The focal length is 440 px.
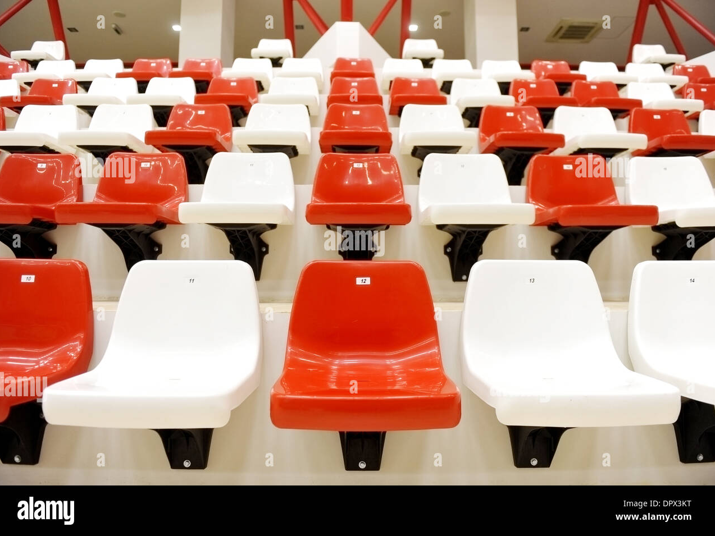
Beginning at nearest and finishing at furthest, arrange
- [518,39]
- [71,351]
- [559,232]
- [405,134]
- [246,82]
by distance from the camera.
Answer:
[71,351]
[559,232]
[405,134]
[246,82]
[518,39]

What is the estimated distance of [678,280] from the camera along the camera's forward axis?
1080mm

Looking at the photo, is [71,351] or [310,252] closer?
[71,351]

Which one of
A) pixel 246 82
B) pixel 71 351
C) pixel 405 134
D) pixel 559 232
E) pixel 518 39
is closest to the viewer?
pixel 71 351

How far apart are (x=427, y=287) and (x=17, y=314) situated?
39.6 inches

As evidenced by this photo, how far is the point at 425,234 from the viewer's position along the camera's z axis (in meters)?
1.39

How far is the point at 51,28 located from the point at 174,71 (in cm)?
552

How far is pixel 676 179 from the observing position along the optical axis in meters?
1.55

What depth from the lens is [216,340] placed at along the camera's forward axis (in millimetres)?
1032

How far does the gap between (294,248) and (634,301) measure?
0.94m

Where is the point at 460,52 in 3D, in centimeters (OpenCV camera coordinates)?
(189, -395, 799)

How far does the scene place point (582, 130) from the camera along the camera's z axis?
2.07m

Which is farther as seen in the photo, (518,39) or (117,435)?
(518,39)

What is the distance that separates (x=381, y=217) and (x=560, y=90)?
2.85 metres

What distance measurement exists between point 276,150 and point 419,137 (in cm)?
58

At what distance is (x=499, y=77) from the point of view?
3.22 metres

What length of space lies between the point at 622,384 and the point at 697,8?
7.88 m

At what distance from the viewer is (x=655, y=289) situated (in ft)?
3.49

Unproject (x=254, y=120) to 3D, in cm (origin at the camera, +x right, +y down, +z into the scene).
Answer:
(-49, -70, 206)

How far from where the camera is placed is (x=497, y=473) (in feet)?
3.30

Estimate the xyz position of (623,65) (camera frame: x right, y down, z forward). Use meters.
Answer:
(4.43, -3.37, 7.29)

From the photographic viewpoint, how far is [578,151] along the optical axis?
1795 millimetres

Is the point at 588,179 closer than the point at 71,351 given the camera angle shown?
No
